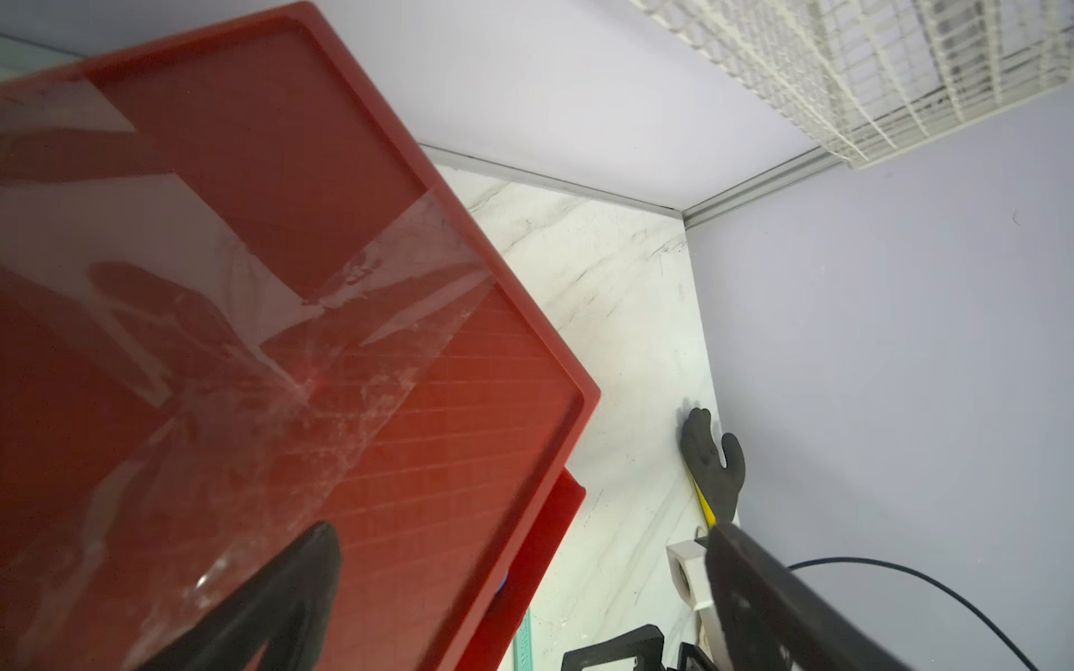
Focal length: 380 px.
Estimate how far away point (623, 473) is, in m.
0.519
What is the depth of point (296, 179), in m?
0.130
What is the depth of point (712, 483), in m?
0.608
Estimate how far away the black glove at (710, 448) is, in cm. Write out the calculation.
True span ≈ 17.2 cm
Opposite edges: (691, 410), (737, 502)
Apparent span = √((737 - 691)² + (502 - 410)²) = 103 px
Depth = focal length · true span / apparent span = 380 · 17.2 / 103 = 63.5 cm
